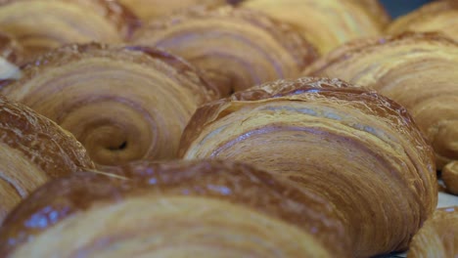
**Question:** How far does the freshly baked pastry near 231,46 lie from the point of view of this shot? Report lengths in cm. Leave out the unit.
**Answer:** 55.1

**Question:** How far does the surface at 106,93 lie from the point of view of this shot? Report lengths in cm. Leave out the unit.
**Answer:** 48.5

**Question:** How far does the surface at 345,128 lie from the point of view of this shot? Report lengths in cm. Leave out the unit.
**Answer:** 41.9

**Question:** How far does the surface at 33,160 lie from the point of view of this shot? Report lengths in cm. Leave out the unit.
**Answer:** 39.4

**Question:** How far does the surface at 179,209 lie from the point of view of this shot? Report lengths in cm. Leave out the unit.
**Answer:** 34.3

